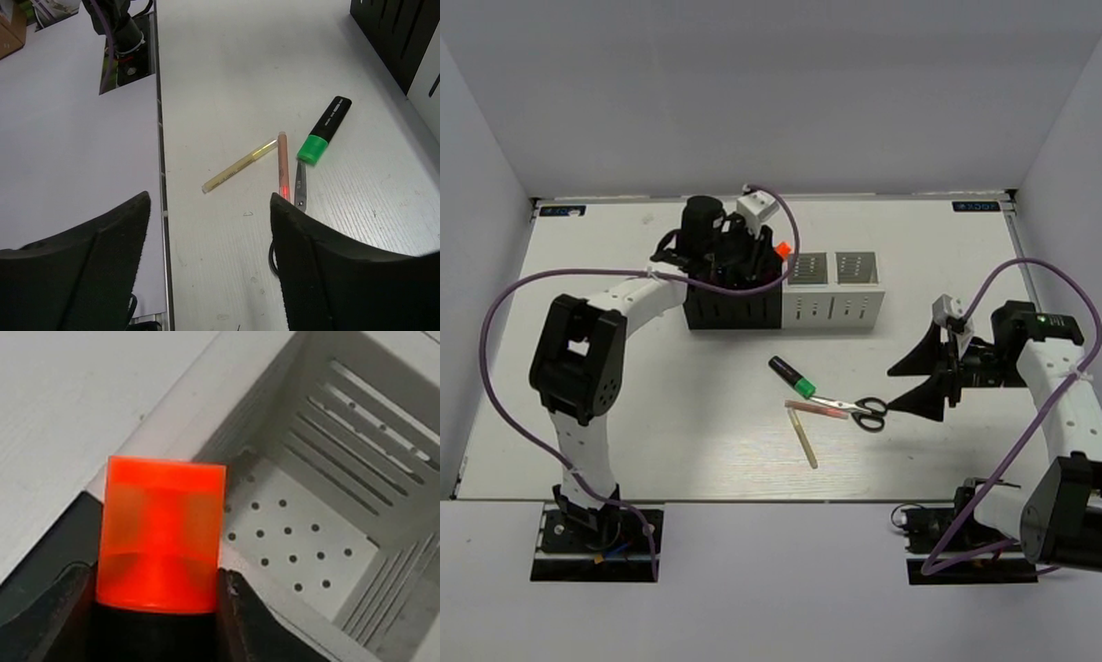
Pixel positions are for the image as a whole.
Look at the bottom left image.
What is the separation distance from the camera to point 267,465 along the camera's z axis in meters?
0.286

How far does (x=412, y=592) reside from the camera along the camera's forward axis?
197 millimetres

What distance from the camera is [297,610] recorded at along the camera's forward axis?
0.157 m

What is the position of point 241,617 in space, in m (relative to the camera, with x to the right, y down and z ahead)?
(0.004, 0.021, 0.112)

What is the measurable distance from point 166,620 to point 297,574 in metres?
0.151

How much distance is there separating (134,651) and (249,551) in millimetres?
148

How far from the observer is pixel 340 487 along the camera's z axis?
0.878 ft

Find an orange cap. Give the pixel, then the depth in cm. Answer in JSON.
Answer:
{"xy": [157, 541], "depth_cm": 13.2}

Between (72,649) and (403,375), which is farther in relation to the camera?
(403,375)

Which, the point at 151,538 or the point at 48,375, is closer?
the point at 151,538

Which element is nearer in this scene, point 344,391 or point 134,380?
point 344,391

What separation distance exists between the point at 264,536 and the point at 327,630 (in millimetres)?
121

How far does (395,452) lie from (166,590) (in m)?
0.122

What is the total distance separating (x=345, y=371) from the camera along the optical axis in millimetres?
206

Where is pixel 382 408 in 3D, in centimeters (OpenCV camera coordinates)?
(5.1, -2.8, 20.9)

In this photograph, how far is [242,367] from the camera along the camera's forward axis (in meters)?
0.177

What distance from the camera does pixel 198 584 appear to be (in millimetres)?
134

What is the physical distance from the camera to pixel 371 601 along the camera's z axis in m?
0.240
